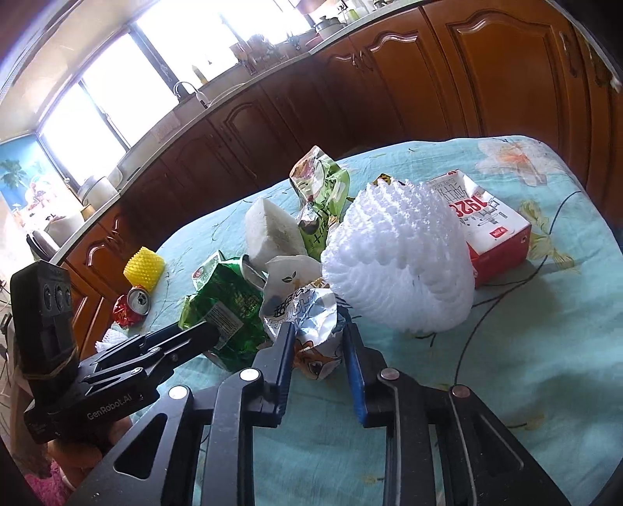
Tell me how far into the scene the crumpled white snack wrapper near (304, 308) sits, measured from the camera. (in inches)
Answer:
Roughly 4.6 inches
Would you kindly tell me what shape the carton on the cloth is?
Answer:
A rectangular box
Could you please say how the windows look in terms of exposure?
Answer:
The windows are overexposed and appear almost pure white.
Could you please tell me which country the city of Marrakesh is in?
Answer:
Marrakesh is in Morocco.
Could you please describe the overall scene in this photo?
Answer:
A black two-jawed gripper reaches toward a pile of packaging on a surface covered with a light blue floral cloth. The pile includes crumpled wrappers, a carton, foam netting and a can. Behind it are wooden kitchen cabinets, a countertop and bright windows.
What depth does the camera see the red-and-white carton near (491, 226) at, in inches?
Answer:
Roughly 4.4 inches
